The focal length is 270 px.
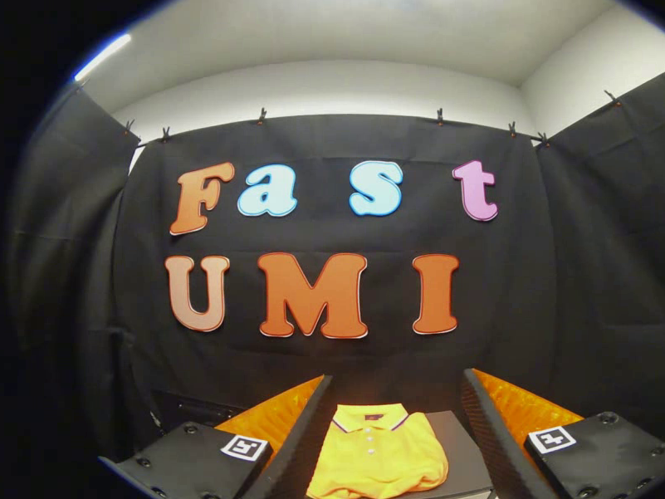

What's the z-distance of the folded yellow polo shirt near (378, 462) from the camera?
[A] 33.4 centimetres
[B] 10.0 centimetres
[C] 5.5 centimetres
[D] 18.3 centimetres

A

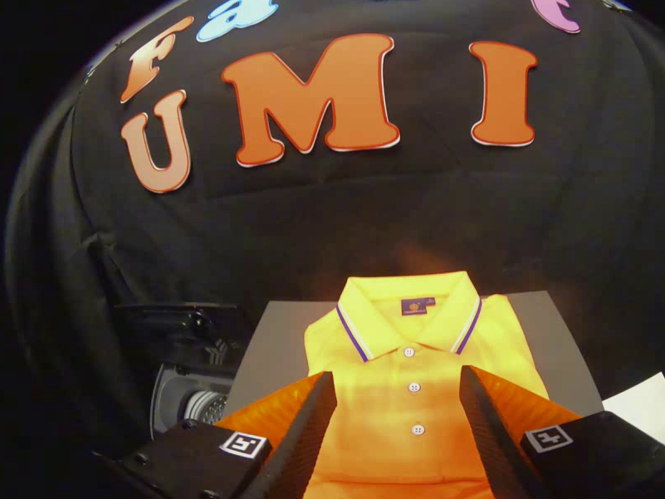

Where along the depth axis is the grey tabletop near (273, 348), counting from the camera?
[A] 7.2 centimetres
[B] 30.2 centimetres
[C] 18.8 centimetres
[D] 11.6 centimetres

B

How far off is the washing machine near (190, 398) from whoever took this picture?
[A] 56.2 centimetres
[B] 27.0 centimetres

A

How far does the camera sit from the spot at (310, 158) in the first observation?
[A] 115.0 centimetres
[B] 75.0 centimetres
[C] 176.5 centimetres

A

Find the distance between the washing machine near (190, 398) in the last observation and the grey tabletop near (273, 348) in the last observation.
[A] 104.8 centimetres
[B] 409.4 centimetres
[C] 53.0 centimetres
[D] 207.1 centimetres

C

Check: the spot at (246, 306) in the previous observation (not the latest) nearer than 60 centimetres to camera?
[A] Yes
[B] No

B

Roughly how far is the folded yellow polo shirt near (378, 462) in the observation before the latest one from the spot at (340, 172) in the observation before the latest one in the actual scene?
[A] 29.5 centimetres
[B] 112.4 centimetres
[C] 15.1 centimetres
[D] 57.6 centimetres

B

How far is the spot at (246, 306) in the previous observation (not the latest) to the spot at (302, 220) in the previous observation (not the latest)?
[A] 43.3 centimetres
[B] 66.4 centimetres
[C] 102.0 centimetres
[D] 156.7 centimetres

A

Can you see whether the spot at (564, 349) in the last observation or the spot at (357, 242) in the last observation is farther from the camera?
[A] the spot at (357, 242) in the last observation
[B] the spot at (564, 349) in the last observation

A

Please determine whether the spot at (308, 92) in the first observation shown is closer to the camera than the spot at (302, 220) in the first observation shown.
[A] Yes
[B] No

B

